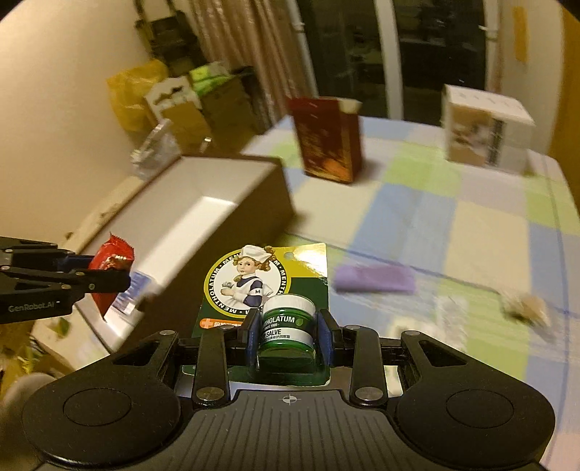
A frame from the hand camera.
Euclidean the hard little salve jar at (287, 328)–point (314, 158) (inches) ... 17
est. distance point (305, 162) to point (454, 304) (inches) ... 14
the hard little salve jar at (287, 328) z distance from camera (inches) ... 4
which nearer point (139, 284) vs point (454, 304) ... point (454, 304)
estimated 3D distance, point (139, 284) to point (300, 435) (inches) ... 17
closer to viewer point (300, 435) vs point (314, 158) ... point (300, 435)
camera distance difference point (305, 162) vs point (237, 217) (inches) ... 7
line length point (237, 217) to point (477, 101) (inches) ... 20
